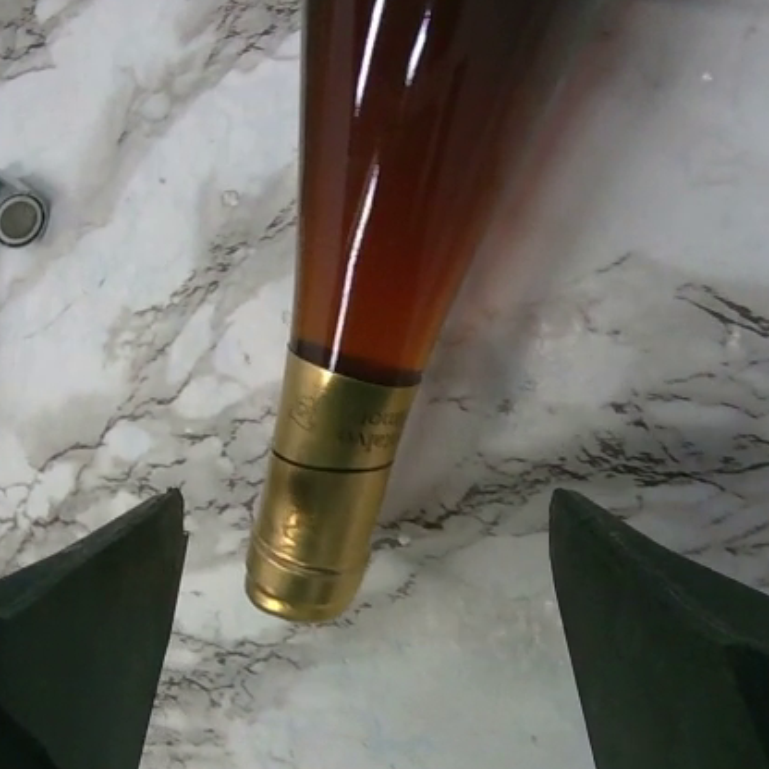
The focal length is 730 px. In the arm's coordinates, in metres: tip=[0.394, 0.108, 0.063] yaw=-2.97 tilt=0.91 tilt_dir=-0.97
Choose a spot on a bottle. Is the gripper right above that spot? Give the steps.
Bottle: pixel (433, 65)
Where the gripper would land: (454, 479)
Gap right in the image: about 0.023 m, ignoring height (the point only appears left of the landing spot because of the viewpoint)
Gap up in the image: about 0.080 m
Image right, in the arm's axes = (cos(yaw), sin(yaw)) = (cos(-2.97), sin(-2.97)) = (-0.985, -0.171)
Image up, in the arm's axes = (-sin(yaw), cos(yaw)) = (0.171, -0.985)
Move = gap right * image right + gap up * image up = 0.023 * (-0.985, -0.171) + 0.080 * (0.171, -0.985) = (-0.009, -0.083) m
Goal = tip + move = (0.394, 0.108) + (-0.009, -0.083) = (0.385, 0.025) m
Distance to move = sqrt((-0.009)^2 + (-0.083)^2) = 0.083 m
Lined up (within 0.02 m)? 0.083 >= 0.02, so no
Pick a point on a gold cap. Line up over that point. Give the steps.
Gold cap: pixel (339, 426)
Where the gripper would land: (454, 479)
Gap right in the image: about -0.005 m
Gap up in the image: about 0.018 m
Image right, in the arm's axes = (cos(yaw), sin(yaw)) = (cos(-2.97), sin(-2.97)) = (-0.985, -0.171)
Image up, in the arm's axes = (-sin(yaw), cos(yaw)) = (0.171, -0.985)
Move = gap right * image right + gap up * image up = -0.005 * (-0.985, -0.171) + 0.018 * (0.171, -0.985) = (0.008, -0.017) m
Goal = tip + move = (0.394, 0.108) + (0.008, -0.017) = (0.402, 0.091) m
Distance to move = sqrt(0.008^2 + (-0.017)^2) = 0.019 m
Lined up to begin with (within 0.02 m)? 0.019 < 0.02, so yes
